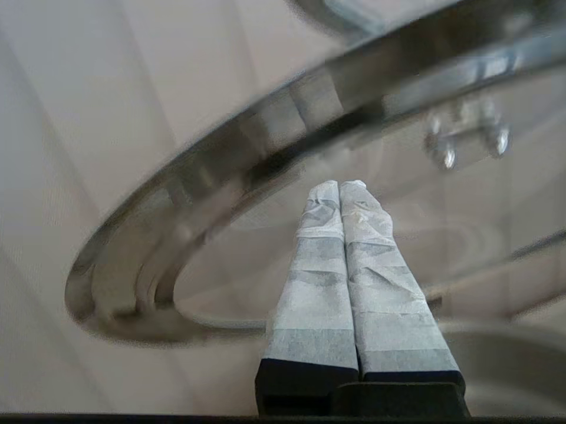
**Question:** Find the depth of the point at (525, 388).
**Answer:** around 32.7 cm

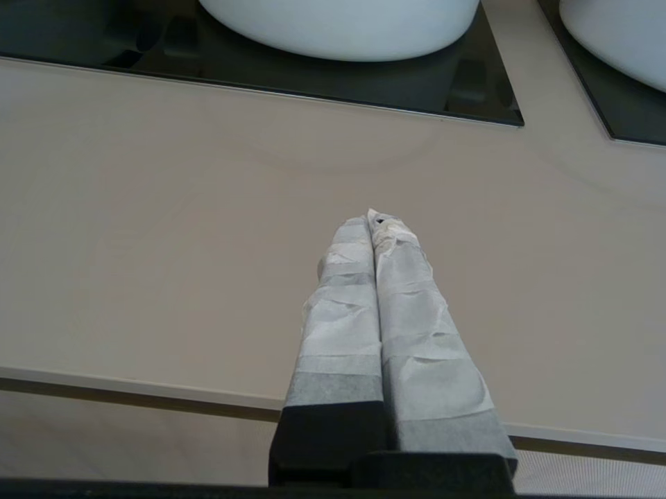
**Question:** Find the depth of the point at (589, 467).
**Answer:** around 22.2 cm

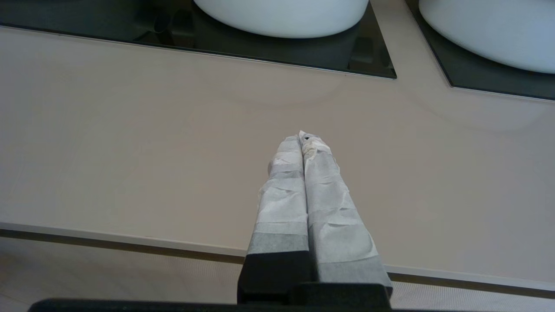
**Question:** Find the depth of the point at (31, 264).
**Answer:** around 21.8 cm

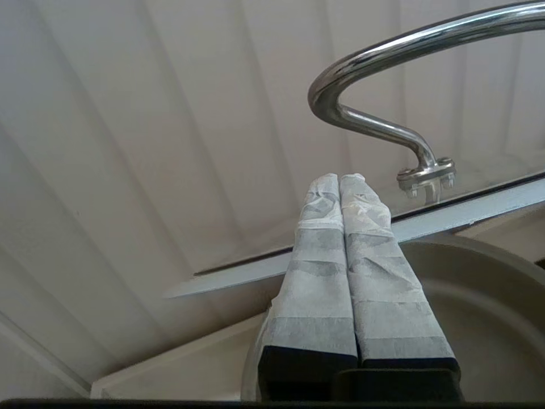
**Question:** Find the depth of the point at (17, 137).
**Answer:** around 34.5 cm

